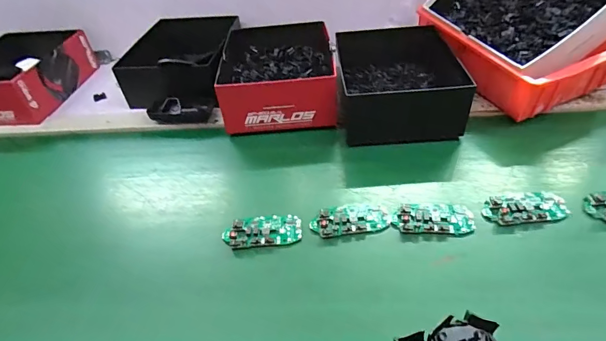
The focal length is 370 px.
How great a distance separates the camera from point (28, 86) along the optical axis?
67.3 cm

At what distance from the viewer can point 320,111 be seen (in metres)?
0.595

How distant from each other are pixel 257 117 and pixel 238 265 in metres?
0.249

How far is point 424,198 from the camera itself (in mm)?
495

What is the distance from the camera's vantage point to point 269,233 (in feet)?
1.526

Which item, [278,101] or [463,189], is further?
[278,101]

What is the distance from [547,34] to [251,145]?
1.596 feet

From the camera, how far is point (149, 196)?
1.763ft

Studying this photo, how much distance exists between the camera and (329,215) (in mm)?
476

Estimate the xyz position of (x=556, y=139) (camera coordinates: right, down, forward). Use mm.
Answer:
(396, -48, 581)

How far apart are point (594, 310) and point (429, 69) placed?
1.567 feet

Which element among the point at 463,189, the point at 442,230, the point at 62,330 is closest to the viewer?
the point at 442,230

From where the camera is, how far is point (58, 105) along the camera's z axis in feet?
2.460

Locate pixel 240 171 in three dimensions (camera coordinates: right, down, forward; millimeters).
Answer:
(-101, 2, 601)

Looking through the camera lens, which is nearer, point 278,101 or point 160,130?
point 278,101

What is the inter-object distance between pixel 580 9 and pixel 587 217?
0.325 m

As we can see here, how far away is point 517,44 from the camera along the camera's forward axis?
57.3cm

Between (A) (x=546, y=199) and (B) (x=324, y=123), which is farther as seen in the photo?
(B) (x=324, y=123)

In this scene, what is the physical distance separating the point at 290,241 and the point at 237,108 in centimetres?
24.2

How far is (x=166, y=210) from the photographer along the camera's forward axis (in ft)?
1.705

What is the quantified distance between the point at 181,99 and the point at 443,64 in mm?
484

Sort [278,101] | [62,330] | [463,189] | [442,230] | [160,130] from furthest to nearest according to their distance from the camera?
[62,330] → [160,130] → [278,101] → [463,189] → [442,230]

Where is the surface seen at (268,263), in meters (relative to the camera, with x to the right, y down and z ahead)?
(-0.042, 0.112, 0.451)
